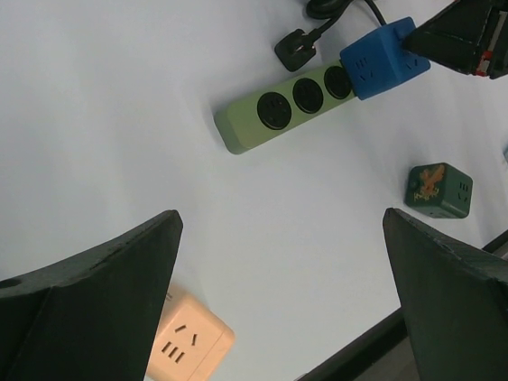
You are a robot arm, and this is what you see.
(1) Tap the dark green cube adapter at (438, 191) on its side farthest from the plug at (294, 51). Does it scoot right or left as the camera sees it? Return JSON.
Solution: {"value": "left"}
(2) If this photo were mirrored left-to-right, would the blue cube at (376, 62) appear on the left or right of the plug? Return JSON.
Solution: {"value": "left"}
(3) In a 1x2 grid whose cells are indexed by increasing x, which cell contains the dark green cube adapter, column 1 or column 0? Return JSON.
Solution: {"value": "column 1"}
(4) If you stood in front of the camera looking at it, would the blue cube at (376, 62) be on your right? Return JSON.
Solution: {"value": "no"}
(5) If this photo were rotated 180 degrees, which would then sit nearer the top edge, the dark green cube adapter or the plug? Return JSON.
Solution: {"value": "the dark green cube adapter"}
